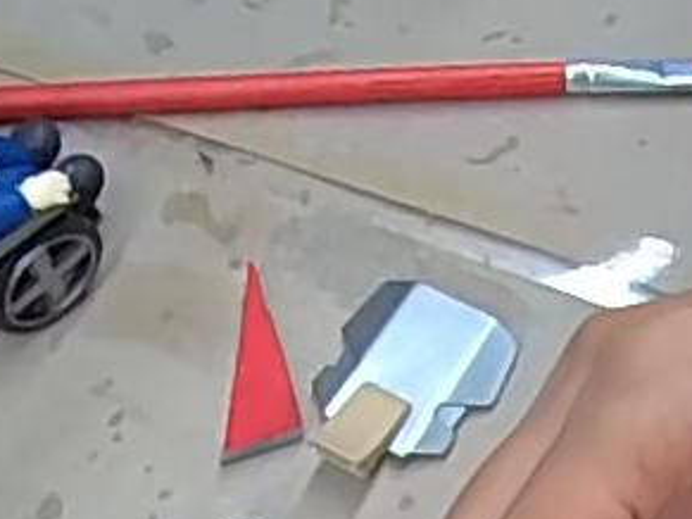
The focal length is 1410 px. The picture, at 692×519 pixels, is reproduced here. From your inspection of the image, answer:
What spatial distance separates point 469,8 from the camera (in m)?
0.362

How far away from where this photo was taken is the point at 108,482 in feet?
0.931

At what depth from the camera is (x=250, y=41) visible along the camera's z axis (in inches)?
13.97

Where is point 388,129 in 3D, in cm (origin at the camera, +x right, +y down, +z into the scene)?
(1.1, -3.0, 33.4)

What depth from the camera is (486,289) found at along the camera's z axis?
305mm

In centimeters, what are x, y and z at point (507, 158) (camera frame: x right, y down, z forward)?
(3.8, -2.4, 33.0)

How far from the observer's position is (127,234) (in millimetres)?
322

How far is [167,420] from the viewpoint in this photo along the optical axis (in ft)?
0.955

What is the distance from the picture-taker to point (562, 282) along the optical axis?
308 millimetres

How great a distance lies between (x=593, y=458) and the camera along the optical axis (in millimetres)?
200

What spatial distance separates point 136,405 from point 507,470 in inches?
3.85

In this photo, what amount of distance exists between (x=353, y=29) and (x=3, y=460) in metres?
0.138

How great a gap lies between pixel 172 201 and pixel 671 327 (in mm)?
152

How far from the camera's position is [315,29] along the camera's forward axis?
14.12 inches

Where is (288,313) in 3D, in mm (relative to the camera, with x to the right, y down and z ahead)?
(-12, 12, 305)

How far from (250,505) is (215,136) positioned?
0.094 metres
